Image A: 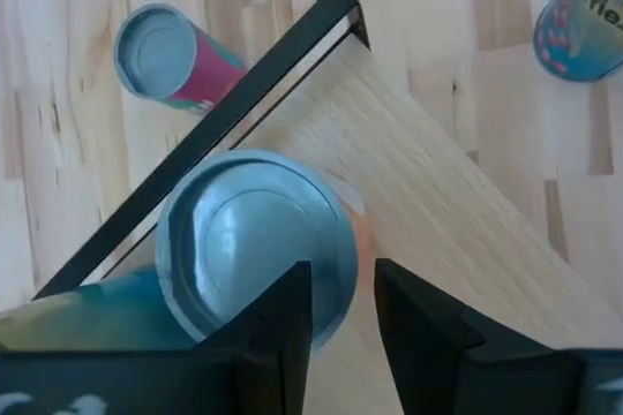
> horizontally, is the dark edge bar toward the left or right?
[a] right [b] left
b
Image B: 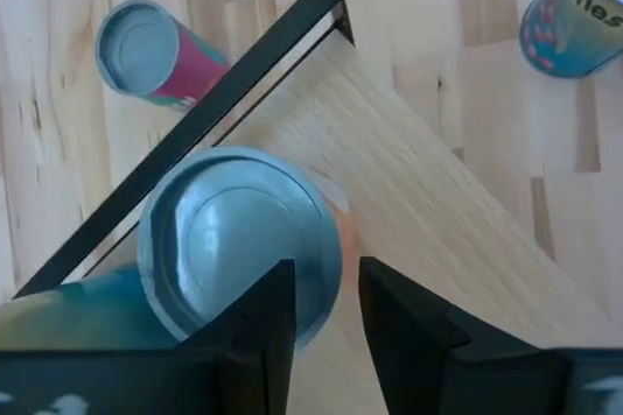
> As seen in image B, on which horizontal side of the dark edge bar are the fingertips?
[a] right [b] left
a
